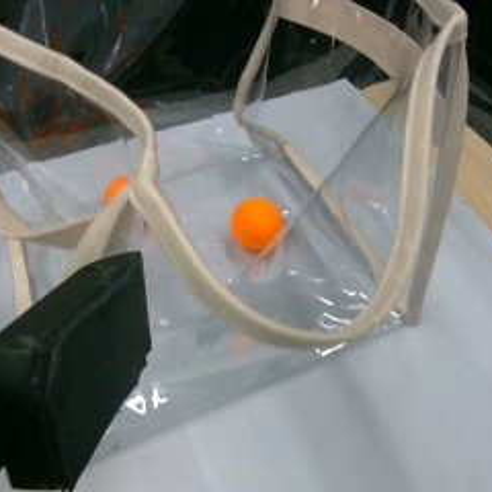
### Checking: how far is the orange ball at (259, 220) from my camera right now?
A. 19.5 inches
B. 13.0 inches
B

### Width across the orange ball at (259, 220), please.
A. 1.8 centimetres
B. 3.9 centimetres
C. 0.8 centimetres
B

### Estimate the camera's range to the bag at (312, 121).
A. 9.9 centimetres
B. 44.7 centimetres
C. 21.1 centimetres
B

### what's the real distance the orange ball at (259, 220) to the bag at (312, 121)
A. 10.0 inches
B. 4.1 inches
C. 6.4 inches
C

